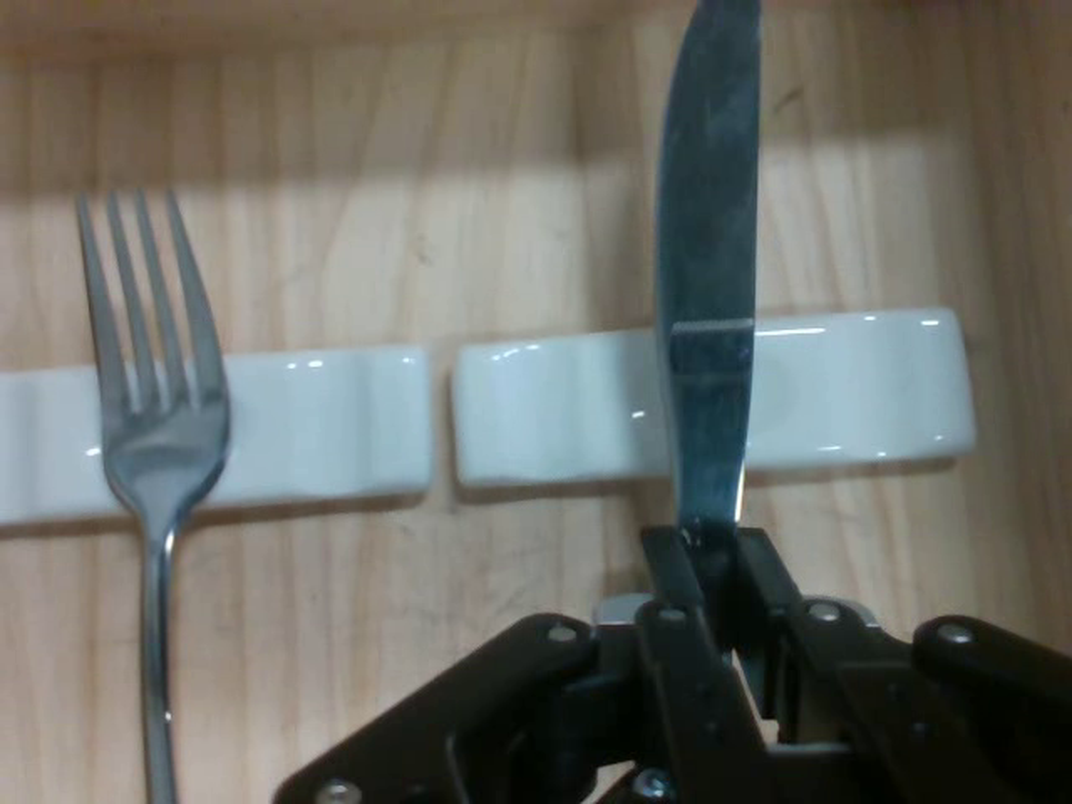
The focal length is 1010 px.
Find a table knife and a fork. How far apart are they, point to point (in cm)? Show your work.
Table knife: pixel (711, 335), depth ≈ 17.9 cm
Fork: pixel (156, 404), depth ≈ 22.3 cm
Difference across the image ≈ 11.5 cm
Depth difference = 22.3 - 17.9 = 4.4 cm
Total distance = sqrt(difference across the image^2 + depth difference^2) = sqrt(11.5^2 + 4.4^2) = 12.3 cm
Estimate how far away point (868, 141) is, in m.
0.241
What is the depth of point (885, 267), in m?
0.236
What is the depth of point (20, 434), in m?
0.225
